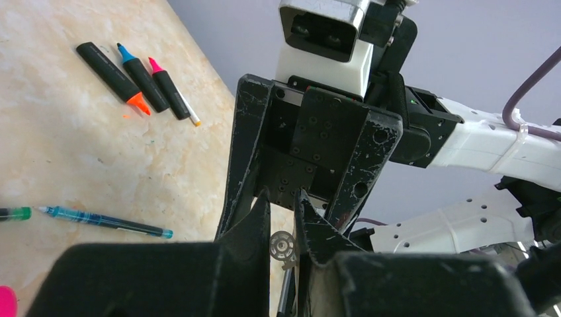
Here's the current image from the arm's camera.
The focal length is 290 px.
Comparing how far the surface at (x=317, y=88) and the surface at (x=485, y=72) are from the camera, the farther is the surface at (x=485, y=72).
The distance from the surface at (x=306, y=143) to the surface at (x=405, y=146) is eleven centimetres.
As for the surface at (x=287, y=294) and the surface at (x=306, y=143), the farther away is the surface at (x=287, y=294).
Straight-line distance, the surface at (x=287, y=294) to the surface at (x=317, y=88): thirty-seven centimetres.
Between the surface at (x=332, y=247) and the surface at (x=188, y=162), the one that lies farther from the camera is the surface at (x=188, y=162).
The depth of the surface at (x=405, y=146) is twenty-five centimetres.
The Euclidean distance from the surface at (x=332, y=247) to the surface at (x=188, y=162) measures thirty-five centimetres.
